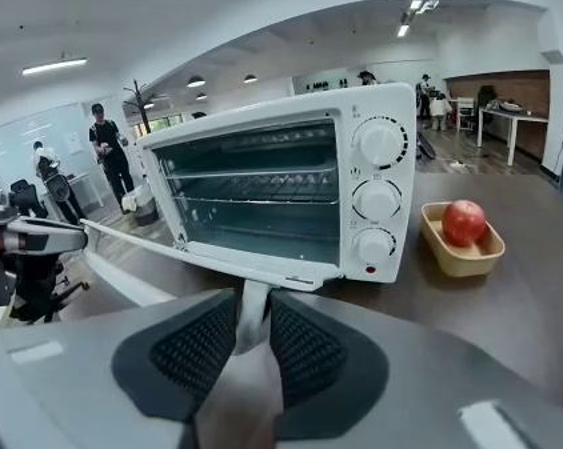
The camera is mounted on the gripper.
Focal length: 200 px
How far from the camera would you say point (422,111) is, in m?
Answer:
4.239 m
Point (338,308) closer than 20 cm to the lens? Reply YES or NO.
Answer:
YES
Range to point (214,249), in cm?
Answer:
38.7 cm
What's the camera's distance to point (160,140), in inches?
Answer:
10.6 in
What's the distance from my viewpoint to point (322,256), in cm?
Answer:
33.3 cm
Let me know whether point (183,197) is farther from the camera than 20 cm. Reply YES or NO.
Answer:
YES
